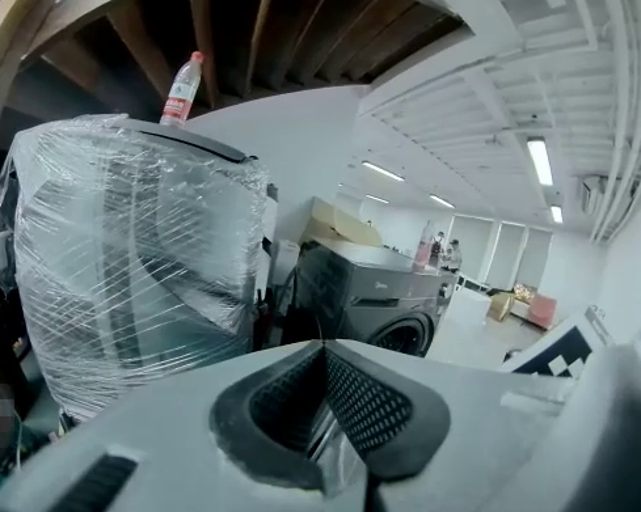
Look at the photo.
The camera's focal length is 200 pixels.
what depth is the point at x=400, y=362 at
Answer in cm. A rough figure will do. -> 8 cm
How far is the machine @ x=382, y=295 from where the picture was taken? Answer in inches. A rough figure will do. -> 24 in
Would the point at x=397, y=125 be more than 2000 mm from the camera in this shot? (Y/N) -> Y
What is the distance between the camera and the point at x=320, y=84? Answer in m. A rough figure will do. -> 1.49 m
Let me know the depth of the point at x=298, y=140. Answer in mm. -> 1662 mm
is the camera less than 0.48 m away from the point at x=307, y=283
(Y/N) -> N
